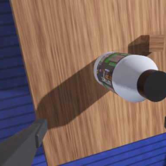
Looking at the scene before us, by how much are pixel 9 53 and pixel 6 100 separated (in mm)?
263

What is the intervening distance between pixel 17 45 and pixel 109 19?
36.02 inches

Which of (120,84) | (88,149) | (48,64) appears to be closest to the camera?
(120,84)

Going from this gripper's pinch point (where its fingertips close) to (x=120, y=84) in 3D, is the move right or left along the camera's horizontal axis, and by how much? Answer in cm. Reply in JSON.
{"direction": "right", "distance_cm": 2.4}

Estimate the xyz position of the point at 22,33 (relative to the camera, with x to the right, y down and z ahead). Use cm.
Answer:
(-7.7, -6.3, 26.1)

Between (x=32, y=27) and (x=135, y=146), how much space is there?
135.2 cm

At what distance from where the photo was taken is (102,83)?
0.27 m

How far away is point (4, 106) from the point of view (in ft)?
3.78

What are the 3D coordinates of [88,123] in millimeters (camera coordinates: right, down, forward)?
(8, 61, 308)

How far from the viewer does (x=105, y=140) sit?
1.057 ft

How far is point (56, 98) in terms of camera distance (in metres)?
0.29

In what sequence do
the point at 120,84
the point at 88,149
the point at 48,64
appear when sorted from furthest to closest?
the point at 88,149
the point at 48,64
the point at 120,84

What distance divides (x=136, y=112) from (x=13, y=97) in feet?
3.14

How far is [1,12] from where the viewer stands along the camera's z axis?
105.4cm

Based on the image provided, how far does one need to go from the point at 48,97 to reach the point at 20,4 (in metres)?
0.12

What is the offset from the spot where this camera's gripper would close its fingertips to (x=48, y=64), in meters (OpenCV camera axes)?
(-0.063, -0.052, 0.138)

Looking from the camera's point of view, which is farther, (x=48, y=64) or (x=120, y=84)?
(x=48, y=64)

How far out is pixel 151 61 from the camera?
0.706 ft

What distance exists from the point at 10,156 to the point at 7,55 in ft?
3.61

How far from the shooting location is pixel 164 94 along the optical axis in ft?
0.62

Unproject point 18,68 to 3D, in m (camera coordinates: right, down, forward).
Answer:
(-0.354, -0.078, 1.129)

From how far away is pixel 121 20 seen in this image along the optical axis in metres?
0.29

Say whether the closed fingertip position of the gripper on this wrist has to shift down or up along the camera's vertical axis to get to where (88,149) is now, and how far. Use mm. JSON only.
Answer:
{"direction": "down", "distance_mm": 78}

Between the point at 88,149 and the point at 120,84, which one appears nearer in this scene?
the point at 120,84

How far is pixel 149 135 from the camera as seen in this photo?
0.34 metres
